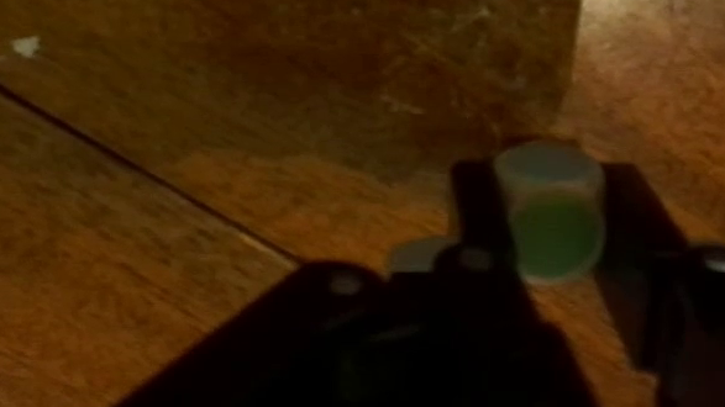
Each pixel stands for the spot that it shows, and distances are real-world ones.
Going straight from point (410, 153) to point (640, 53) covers 5.2 centimeters.
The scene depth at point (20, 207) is 19.1 centimeters.
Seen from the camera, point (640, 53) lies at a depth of 18.5 centimeters.
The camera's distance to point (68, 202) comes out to 19.1 centimeters.
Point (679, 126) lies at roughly 19.4 centimeters from the camera.
